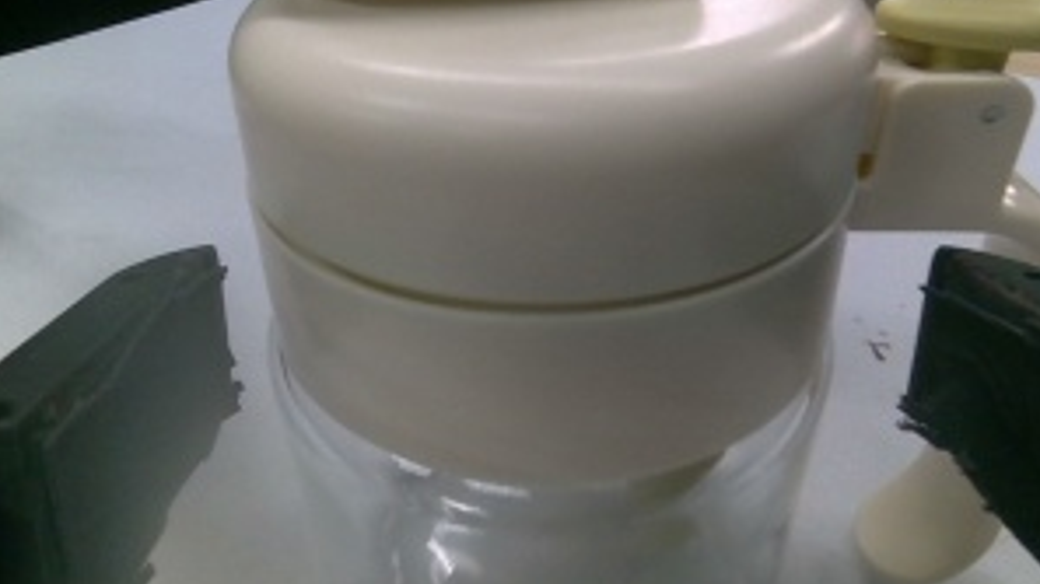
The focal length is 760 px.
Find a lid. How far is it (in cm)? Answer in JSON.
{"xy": [534, 145], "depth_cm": 6.7}
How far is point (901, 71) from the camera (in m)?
0.090
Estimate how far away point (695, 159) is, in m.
0.070
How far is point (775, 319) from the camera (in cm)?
8.3
